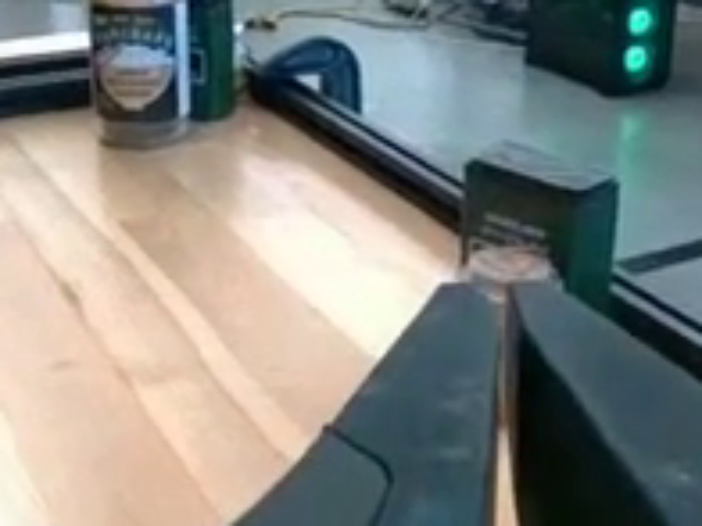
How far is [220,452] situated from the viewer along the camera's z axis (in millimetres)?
419

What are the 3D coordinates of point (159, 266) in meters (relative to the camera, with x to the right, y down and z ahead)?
(-0.091, 0.001, 0.558)

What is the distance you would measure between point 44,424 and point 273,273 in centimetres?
14.9

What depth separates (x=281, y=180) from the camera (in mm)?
656

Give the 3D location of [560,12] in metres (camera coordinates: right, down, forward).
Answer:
(0.686, -0.822, 3.735)

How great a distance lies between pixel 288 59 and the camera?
778 millimetres

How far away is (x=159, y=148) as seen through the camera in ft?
2.308

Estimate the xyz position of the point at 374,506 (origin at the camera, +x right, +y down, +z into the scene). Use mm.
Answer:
(1, 13, 67)

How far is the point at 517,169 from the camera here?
45.1 cm

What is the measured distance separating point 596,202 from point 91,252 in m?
0.256

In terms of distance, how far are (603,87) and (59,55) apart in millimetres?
3082

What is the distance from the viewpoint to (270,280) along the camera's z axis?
543 millimetres

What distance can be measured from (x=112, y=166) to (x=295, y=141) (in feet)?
0.374

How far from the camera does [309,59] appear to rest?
78.2cm

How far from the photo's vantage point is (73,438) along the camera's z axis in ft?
1.402

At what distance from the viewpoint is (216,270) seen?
554 millimetres
